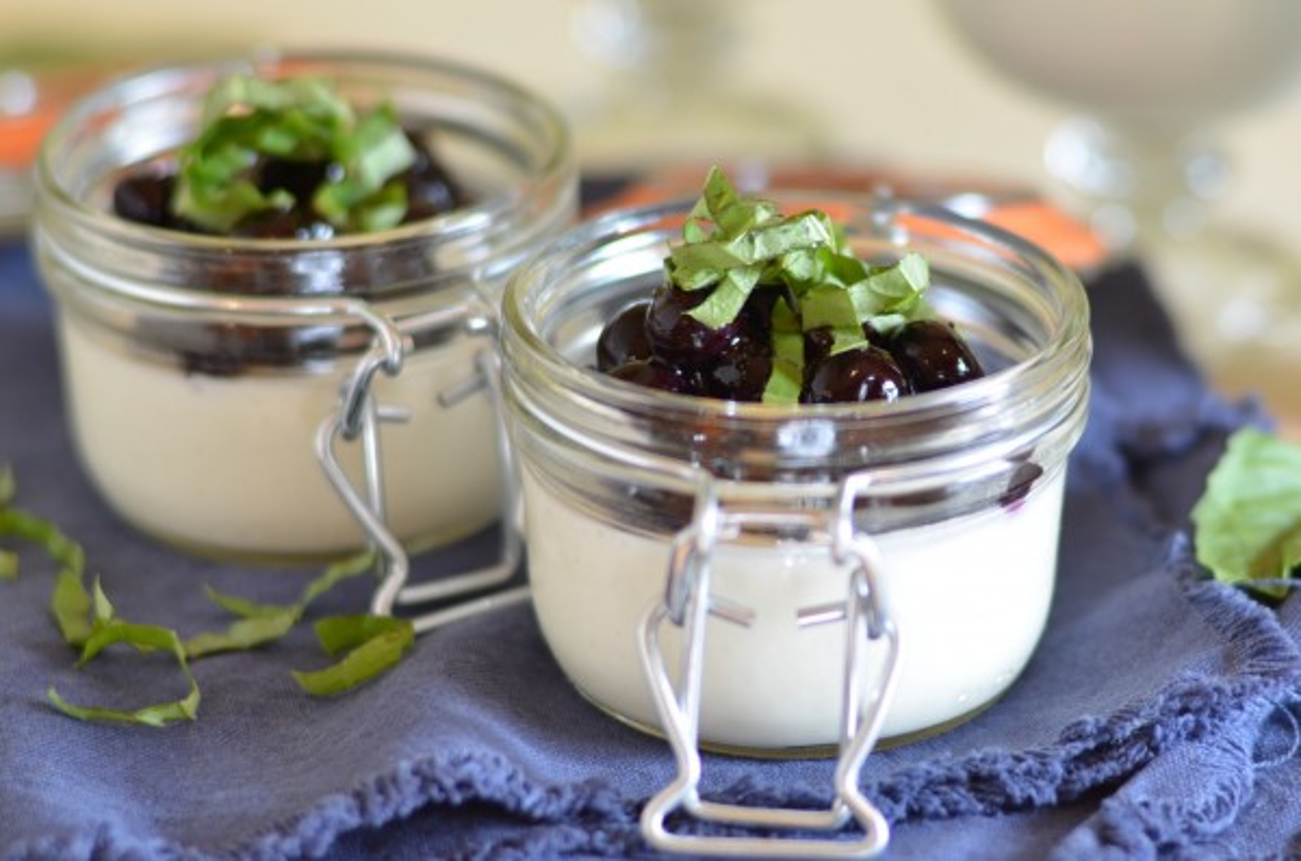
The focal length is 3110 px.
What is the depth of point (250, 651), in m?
0.55
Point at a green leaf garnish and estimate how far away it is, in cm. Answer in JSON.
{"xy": [790, 265], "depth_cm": 50.9}
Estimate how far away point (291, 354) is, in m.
0.56
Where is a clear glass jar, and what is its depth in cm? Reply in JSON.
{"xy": [794, 493], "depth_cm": 47.8}
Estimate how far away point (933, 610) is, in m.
0.50
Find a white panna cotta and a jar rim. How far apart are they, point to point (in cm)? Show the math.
White panna cotta: pixel (781, 660), depth ≈ 49.5 cm
Jar rim: pixel (894, 419), depth ≈ 48.1 cm
Difference in the image plane ≈ 4.2 cm
Depth difference = 49.5 - 48.1 = 1.4 cm
Straight-line distance = √(difference in the image plane² + depth difference²) = √(4.2² + 1.4²) = 4.4 cm
